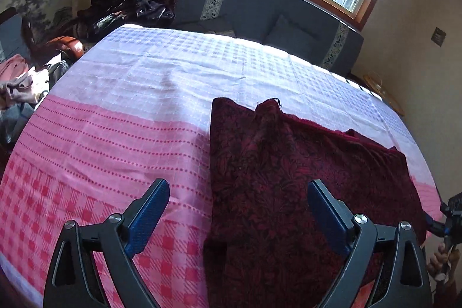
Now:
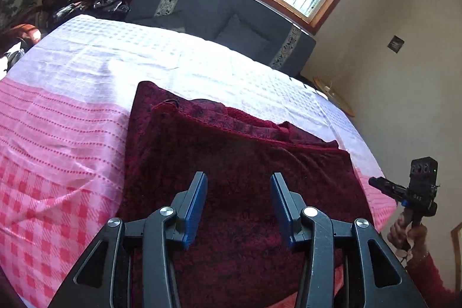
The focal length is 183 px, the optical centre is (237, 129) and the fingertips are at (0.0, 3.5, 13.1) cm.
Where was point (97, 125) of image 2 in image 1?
[172, 146]
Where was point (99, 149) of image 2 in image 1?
[179, 175]
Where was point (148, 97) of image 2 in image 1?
[229, 116]
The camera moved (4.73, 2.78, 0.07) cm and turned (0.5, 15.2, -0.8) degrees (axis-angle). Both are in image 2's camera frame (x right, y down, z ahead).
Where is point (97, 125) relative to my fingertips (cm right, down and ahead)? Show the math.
In image 1: (172, 146)
Lens distortion: too large to triangulate
Depth by eye ≈ 18.7 cm
Right of the camera ≈ -18.2 cm
Down from the camera ≈ -0.6 cm
Offset = (right, down, depth) - fingertips = (-18.2, -0.6, 18.7) - (0.0, 3.5, 13.1) = (-18.2, -4.1, 5.6) cm
Between the fingers? no
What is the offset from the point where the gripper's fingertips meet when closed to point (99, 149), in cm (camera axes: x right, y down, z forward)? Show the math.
In image 1: (179, 175)
Lens distortion: too large to triangulate
Depth by eye ≈ 16.6 cm
Right of the camera ≈ -16.0 cm
Down from the camera ≈ 2.3 cm
Offset = (right, down, depth) - fingertips = (-16.0, 2.3, 16.6) - (0.0, 3.5, 13.1) = (-16.0, -1.2, 3.5) cm
Between the fingers? no
